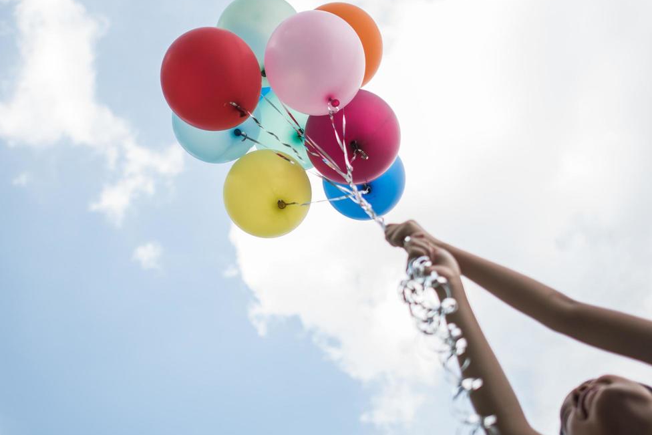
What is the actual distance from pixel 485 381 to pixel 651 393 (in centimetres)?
47

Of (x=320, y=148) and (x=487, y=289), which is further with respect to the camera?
(x=320, y=148)

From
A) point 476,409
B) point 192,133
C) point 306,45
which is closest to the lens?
point 476,409

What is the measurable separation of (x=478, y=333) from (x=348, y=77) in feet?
5.60

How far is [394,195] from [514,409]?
193 centimetres

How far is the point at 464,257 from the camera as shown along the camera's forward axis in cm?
158

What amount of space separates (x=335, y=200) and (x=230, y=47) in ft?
3.49

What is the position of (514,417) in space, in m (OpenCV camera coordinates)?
(0.49, 0.52, 1.35)

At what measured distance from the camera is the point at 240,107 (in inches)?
108

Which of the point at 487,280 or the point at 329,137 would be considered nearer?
the point at 487,280

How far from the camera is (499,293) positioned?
5.06 feet

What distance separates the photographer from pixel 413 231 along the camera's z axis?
1599mm

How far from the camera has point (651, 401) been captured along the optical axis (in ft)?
4.52

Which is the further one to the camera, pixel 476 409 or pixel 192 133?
pixel 192 133

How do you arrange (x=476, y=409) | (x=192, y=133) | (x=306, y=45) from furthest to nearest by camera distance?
(x=192, y=133)
(x=306, y=45)
(x=476, y=409)

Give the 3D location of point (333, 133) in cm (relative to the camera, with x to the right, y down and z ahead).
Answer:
(4, -45, 277)

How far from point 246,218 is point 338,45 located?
43.7 inches

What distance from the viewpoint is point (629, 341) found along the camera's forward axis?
1346 millimetres

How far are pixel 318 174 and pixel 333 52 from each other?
0.70 meters

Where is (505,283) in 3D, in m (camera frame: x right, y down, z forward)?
(0.53, 0.19, 1.53)

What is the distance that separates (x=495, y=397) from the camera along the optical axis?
53.4 inches

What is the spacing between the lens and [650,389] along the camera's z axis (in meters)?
1.46

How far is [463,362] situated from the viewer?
140cm
